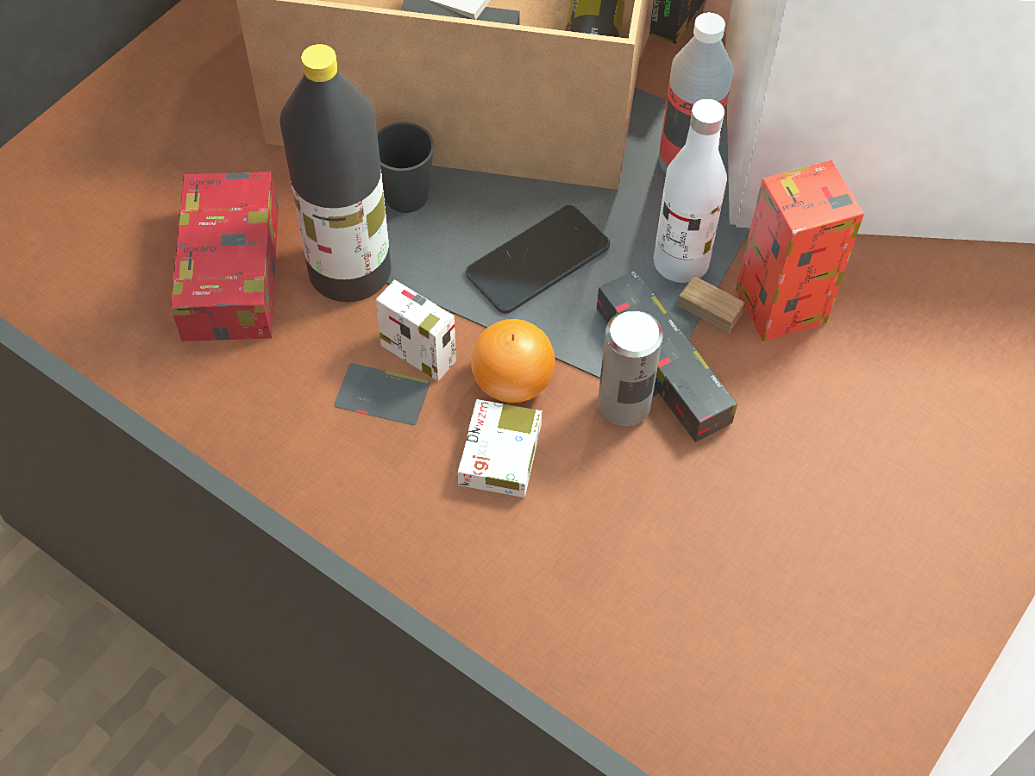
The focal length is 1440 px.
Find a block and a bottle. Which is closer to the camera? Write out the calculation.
Block: at (711, 303), depth ≈ 148.3 cm
Bottle: at (336, 180), depth ≈ 134.0 cm
Compare the depths: 134.0 < 148.3
Answer: bottle
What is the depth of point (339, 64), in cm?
149.1
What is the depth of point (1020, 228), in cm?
153.6
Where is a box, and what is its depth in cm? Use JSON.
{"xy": [676, 361], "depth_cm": 142.4}
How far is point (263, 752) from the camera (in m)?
1.86
